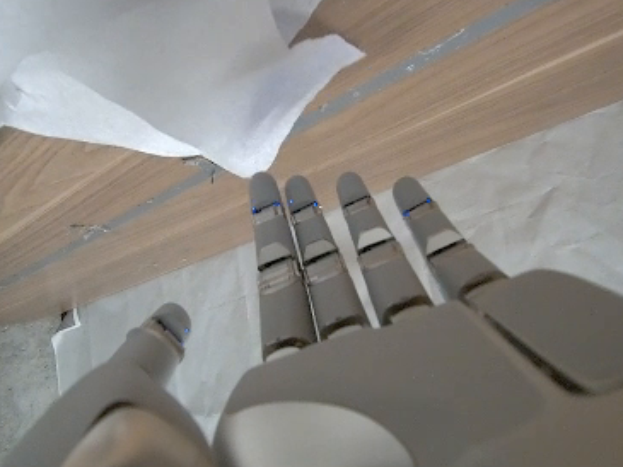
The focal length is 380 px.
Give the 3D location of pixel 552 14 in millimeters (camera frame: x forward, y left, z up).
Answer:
(256, -152, 128)

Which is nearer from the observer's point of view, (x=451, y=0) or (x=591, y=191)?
(x=451, y=0)

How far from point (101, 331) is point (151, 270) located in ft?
0.842

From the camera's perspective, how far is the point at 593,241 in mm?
409

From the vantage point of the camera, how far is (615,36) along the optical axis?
0.303 meters

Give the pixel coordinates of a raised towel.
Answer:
(86, 41)

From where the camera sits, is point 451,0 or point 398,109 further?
point 398,109

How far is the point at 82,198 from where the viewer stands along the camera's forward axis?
0.315 m

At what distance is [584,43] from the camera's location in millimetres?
301

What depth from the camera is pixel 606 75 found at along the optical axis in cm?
36.4

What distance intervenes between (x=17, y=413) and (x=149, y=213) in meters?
0.712

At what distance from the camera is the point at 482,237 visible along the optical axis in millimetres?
458

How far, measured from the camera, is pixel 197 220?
0.446 m

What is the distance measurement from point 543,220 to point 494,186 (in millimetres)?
62

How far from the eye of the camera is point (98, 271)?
559 mm

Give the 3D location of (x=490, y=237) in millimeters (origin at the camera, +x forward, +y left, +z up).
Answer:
(454, -203, -5)

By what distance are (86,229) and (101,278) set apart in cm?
26.4

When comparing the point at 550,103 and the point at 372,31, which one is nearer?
the point at 372,31
